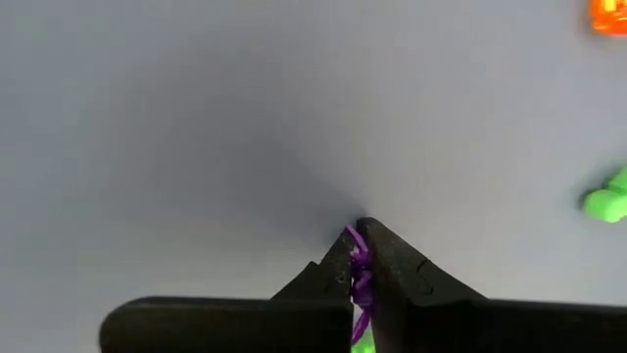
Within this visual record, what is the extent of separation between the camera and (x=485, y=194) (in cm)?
12.3

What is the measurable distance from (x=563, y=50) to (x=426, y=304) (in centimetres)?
11.0

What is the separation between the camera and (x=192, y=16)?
2.89 inches

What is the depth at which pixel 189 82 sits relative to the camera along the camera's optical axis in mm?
78

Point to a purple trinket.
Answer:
[355, 264]

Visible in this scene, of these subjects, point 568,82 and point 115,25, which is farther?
point 568,82

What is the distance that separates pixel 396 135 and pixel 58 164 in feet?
0.301

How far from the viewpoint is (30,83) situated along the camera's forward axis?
0.069 metres

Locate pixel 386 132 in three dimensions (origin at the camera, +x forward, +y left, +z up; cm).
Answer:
(10.0, -2.2, 1.5)

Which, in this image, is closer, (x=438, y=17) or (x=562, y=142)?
(x=438, y=17)

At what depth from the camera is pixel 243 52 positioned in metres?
0.079

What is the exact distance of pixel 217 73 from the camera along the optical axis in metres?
0.079

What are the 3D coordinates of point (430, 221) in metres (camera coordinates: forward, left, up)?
(0.118, -0.043, -0.015)

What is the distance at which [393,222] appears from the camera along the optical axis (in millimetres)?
113

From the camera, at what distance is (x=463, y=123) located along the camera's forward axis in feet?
0.354

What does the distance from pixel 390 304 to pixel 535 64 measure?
0.098 meters

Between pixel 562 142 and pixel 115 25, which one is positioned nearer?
pixel 115 25

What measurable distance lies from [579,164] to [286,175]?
5.02 inches
